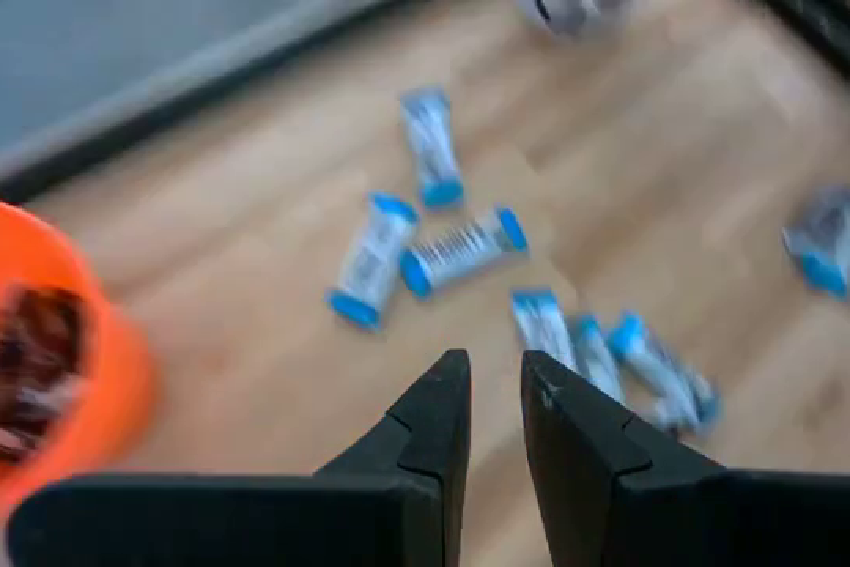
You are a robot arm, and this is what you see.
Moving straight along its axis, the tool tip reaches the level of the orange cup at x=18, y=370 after 14.7 cm.
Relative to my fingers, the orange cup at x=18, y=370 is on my left.
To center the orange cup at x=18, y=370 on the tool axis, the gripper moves 25.0 cm to the left and 8.2 cm down.
